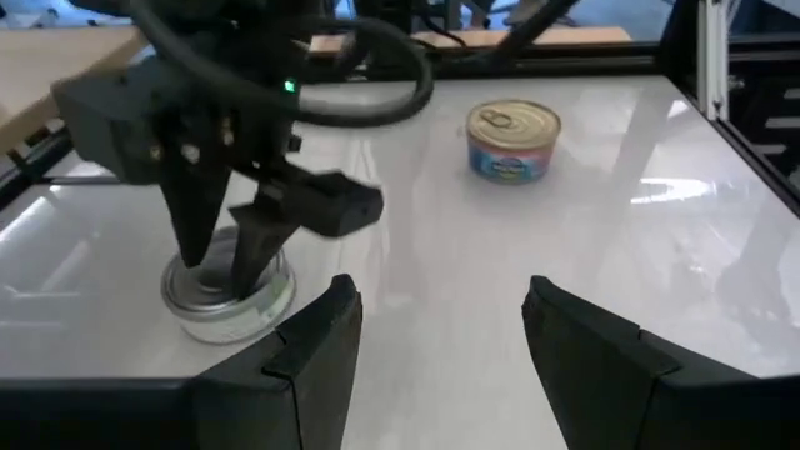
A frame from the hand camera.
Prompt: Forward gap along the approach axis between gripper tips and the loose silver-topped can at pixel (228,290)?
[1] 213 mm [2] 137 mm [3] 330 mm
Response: [2]

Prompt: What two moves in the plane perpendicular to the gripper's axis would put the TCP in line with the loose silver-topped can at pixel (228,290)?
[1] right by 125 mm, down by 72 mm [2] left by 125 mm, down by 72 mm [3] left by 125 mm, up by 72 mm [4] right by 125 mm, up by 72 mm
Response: [2]

